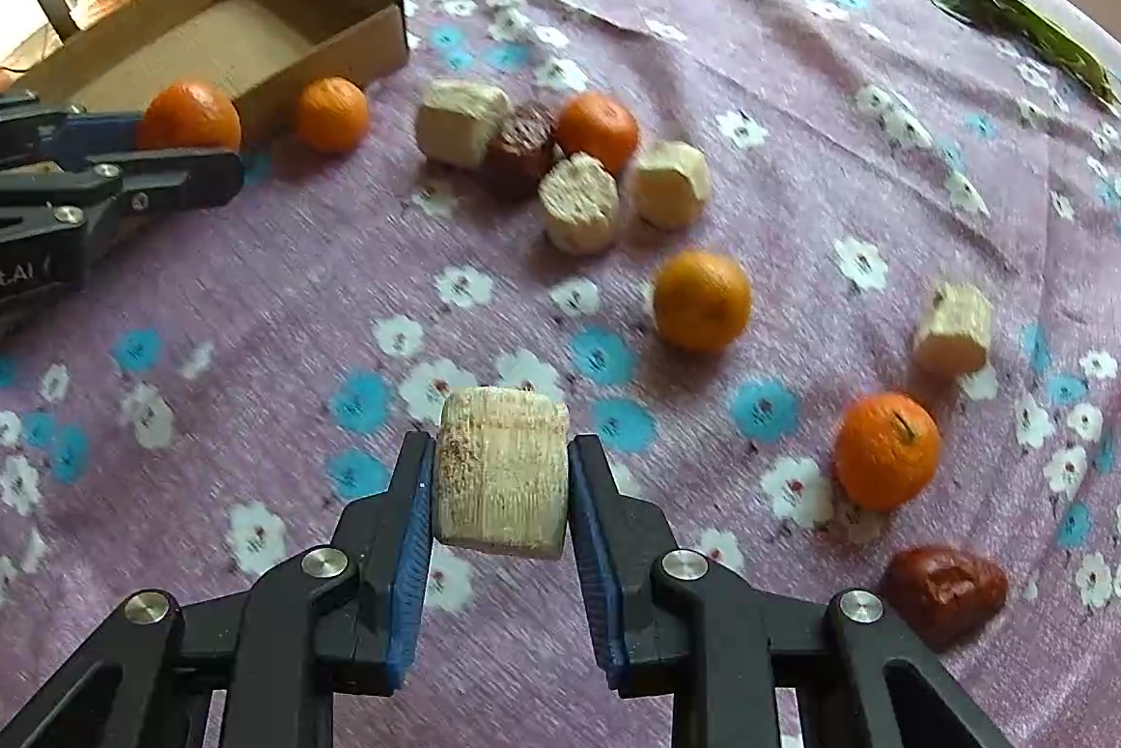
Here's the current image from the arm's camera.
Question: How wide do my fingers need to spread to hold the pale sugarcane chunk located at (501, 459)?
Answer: I'd put it at 24mm.

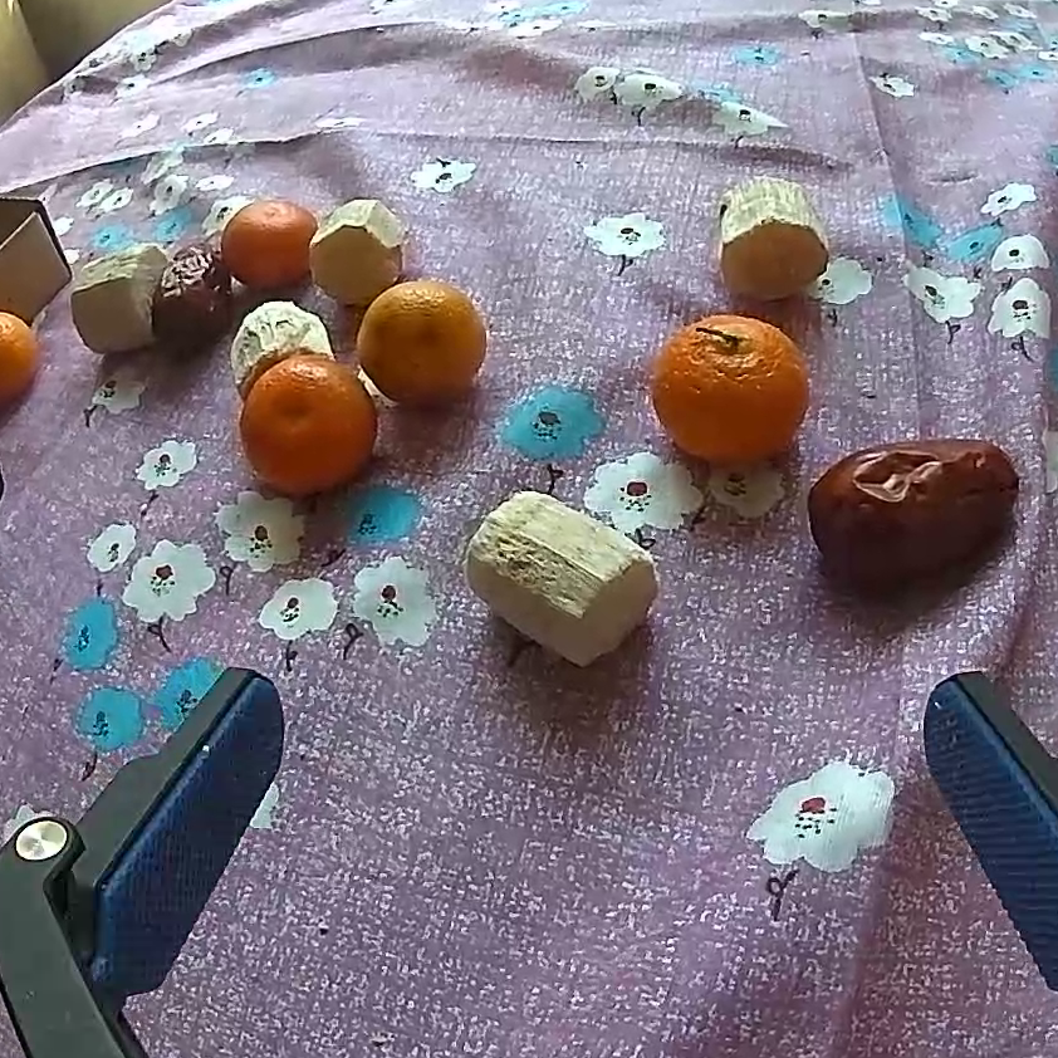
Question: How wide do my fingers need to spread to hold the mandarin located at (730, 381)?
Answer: I'd put it at 36mm.

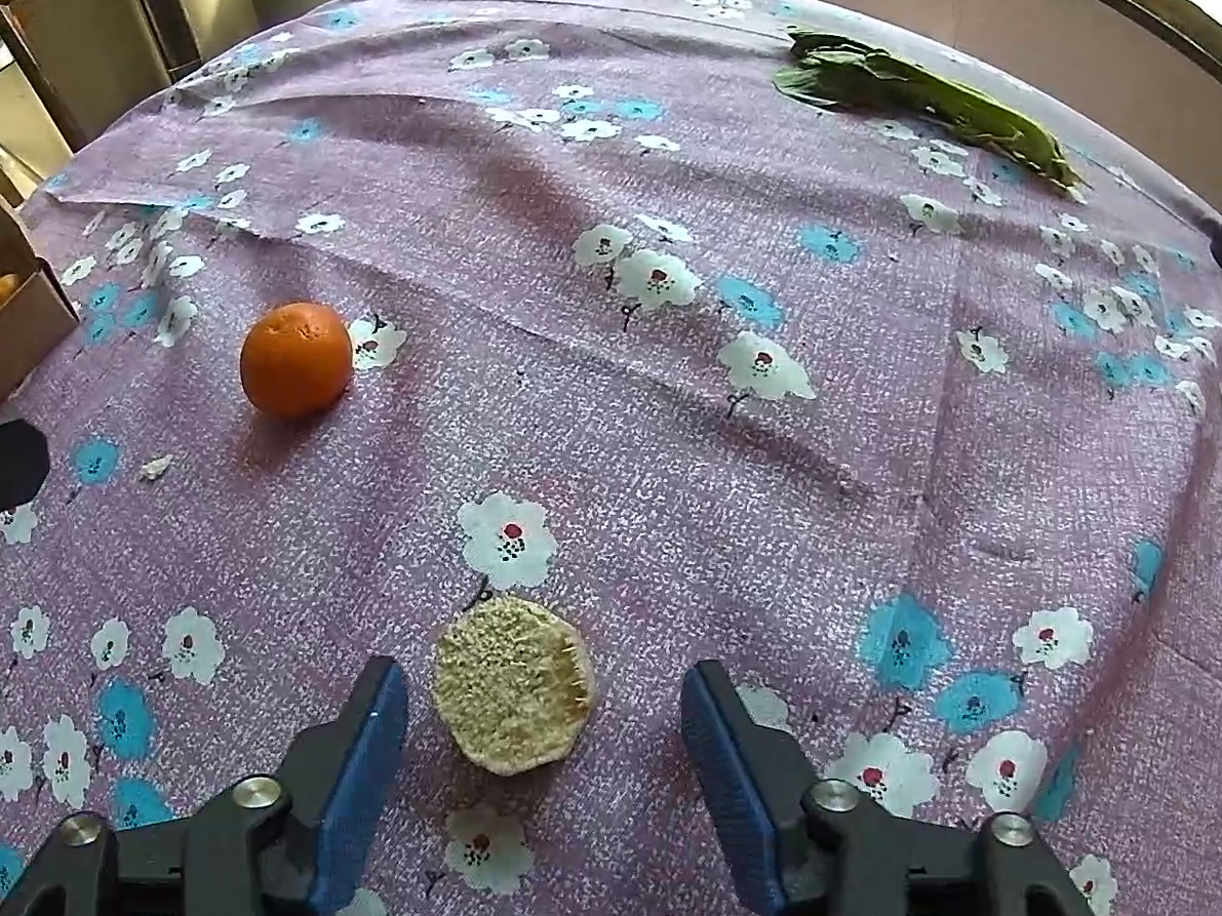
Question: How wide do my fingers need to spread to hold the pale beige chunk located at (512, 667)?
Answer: I'd put it at 30mm.

